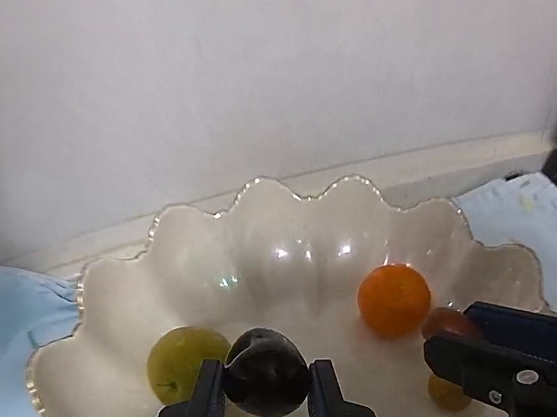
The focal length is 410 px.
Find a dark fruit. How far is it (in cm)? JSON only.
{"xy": [264, 378], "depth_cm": 11.0}
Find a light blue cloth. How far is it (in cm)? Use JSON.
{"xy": [2, 315], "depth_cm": 22.4}
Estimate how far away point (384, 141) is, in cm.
29.5
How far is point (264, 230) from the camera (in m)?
0.262
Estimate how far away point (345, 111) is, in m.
0.264
